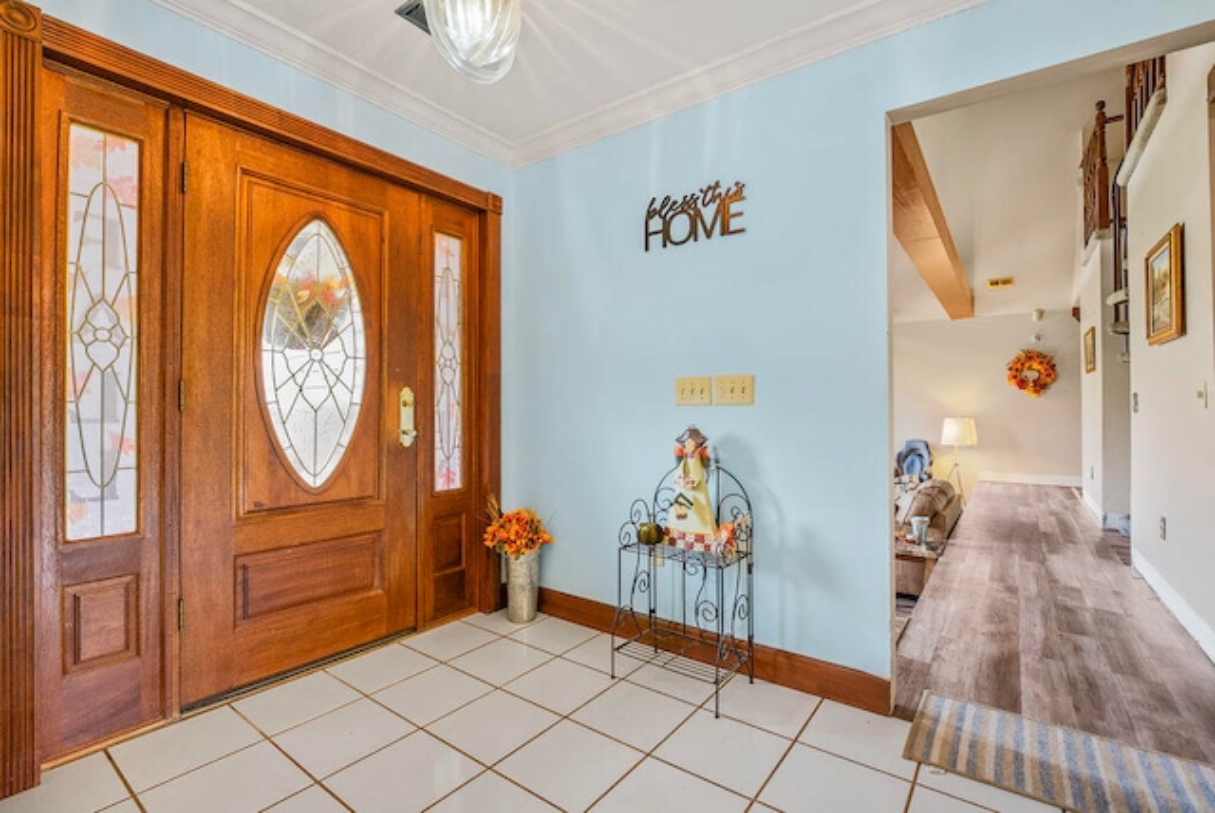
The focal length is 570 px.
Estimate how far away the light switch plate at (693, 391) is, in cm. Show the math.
Endpoints: (675, 391), (712, 391)
True span ≈ 17.0 cm
Apparent span = 712 - 675 = 37 px
Distance from the camera = focal length * true span / apparent span = 570 * 17.0 / 37 = 261.9 cm
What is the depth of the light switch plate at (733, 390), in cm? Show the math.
Endpoints: (713, 390), (755, 390)
True span ≈ 17.8 cm
Apparent span = 755 - 713 = 42 px
Distance from the camera = focal length * true span / apparent span = 570 * 17.8 / 42 = 241.6 cm
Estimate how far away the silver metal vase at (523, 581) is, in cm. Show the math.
Endpoints: (522, 554), (522, 624)
True span ≈ 36.4 cm
Apparent span = 624 - 554 = 70 px
Distance from the camera = focal length * true span / apparent span = 570 * 36.4 / 70 = 296.4 cm
